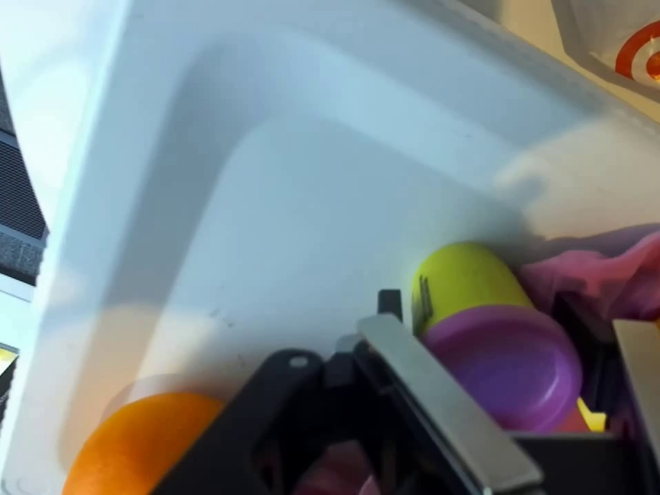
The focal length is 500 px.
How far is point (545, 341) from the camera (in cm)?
13.7
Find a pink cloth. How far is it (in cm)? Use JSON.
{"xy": [634, 284], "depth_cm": 17.5}
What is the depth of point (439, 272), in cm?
16.9
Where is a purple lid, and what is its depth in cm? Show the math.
Location: (503, 348)
Endpoints: (466, 310), (567, 414)
Span in pixels = √((567 - 466)² + (414 - 310)²) = 145 px
True span ≈ 4.1 cm
Distance = focal length × true span / span in pixels = 500 × 4.1 / 145 = 14.1 cm
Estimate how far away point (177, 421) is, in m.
0.19
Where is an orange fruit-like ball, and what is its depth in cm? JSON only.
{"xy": [142, 438], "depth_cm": 17.6}
